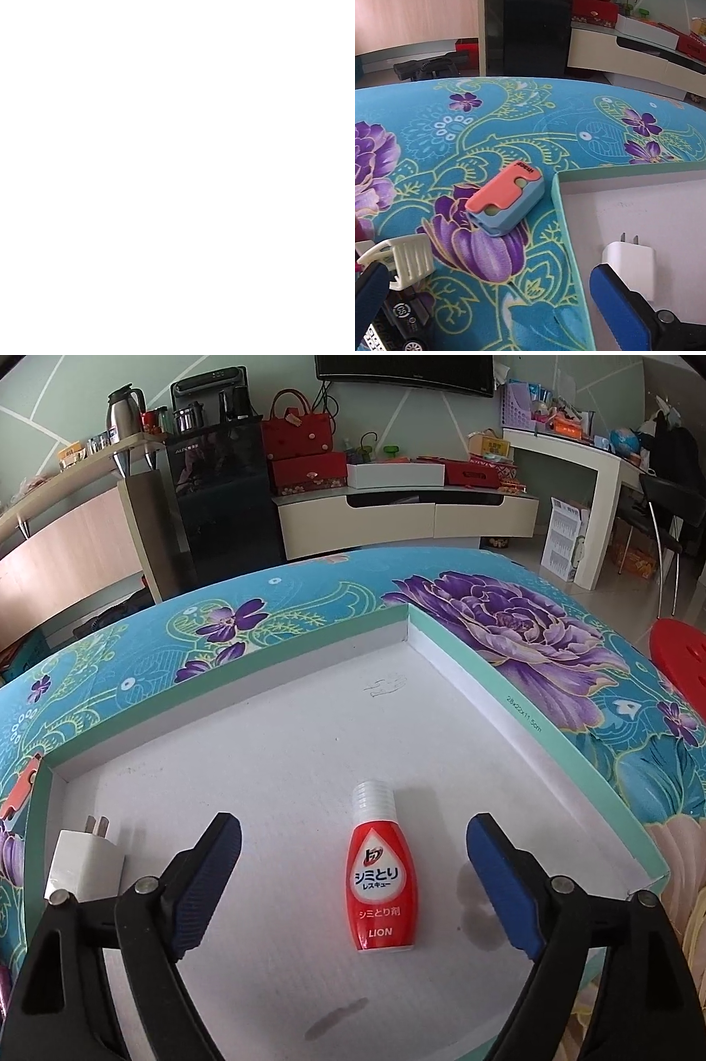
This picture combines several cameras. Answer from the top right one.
<question>Any idea how far the white charger near column 629, row 270 is from the black toy car near column 409, row 325?</question>
<answer>14.5 cm</answer>
<question>Is the white charger near column 629, row 270 in excess of 8 cm from the lens? Reply YES or NO.</question>
<answer>YES</answer>
<question>Does the black toy car near column 409, row 325 appear closer to the camera than the white box near column 566, row 231 in this picture? Reply YES or NO.</question>
<answer>YES</answer>
<question>How far is the spot at column 408, row 166 from where the picture was taken?</question>
<answer>22.1 cm</answer>
<question>is the spot at column 455, row 75 closer than 40 cm to the camera
Reply YES or NO.</question>
<answer>NO</answer>
